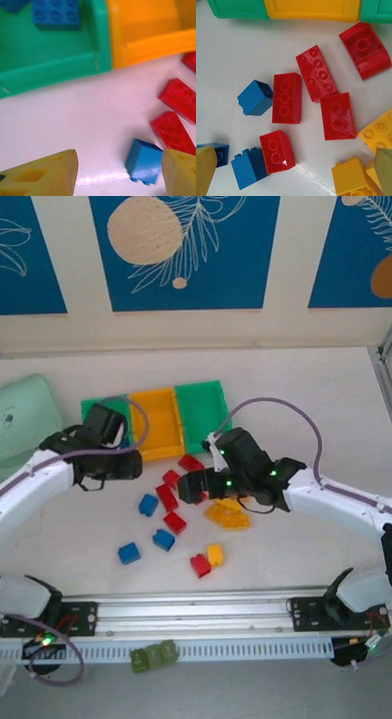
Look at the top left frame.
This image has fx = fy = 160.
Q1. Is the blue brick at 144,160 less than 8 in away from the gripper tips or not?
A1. Yes.

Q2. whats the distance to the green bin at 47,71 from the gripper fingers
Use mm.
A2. 107 mm.

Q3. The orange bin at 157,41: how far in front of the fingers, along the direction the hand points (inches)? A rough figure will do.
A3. 4 in.

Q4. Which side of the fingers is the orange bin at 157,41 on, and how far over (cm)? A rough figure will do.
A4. Right by 4 cm.

